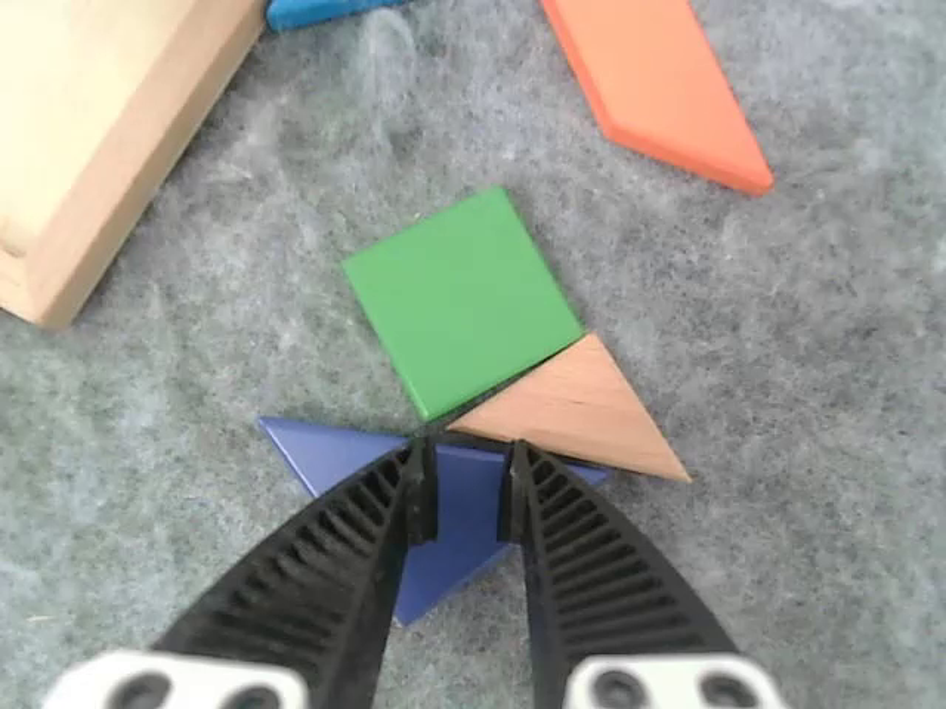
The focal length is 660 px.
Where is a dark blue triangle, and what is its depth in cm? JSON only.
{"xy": [328, 451], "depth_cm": 12.8}
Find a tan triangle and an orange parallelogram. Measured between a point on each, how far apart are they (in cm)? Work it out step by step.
Tan triangle: at (569, 415), depth ≈ 13.0 cm
Orange parallelogram: at (651, 81), depth ≈ 13.8 cm
Offset in the image plane ≈ 7.1 cm
Depth offset = 13.8 - 13.0 = 0.8 cm
Straight-line distance = √(offset in the image plane² + depth offset²) = √(7.1² + 0.8²) = 7.1 cm
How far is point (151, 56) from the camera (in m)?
0.138
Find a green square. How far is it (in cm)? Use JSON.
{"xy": [461, 296], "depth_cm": 13.1}
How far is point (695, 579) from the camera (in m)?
0.138
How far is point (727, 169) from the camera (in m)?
0.137
